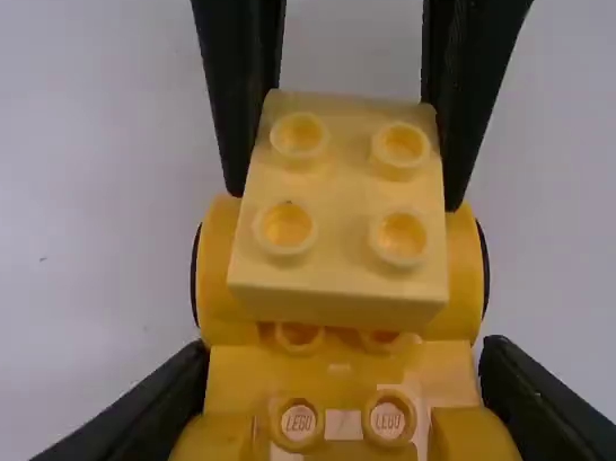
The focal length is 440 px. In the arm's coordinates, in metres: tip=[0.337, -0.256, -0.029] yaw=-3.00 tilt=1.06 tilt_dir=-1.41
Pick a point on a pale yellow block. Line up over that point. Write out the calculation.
Pale yellow block: pixel (343, 184)
Where the gripper would land: (348, 363)
Offset right in the image ≈ 0.001 m
Offset up in the image ≈ 0.019 m
Image right, in the arm's axes = (cos(yaw), sin(yaw)) = (cos(-3.00), sin(-3.00)) = (-0.990, -0.141)
Image up, in the arm's axes = (-sin(yaw), cos(yaw)) = (0.141, -0.990)
Move = offset right · image right + offset up · image up = 0.001 · (-0.990, -0.141) + 0.019 · (0.141, -0.990) = (0.002, -0.019) m
New position = tip + move = (0.337, -0.256) + (0.002, -0.019) = (0.339, -0.275) m
Distance to move = √(0.002² + (-0.019)²) = 0.019 m
Lined up before moving (within 0.02 m)? 0.019 < 0.02, so yes
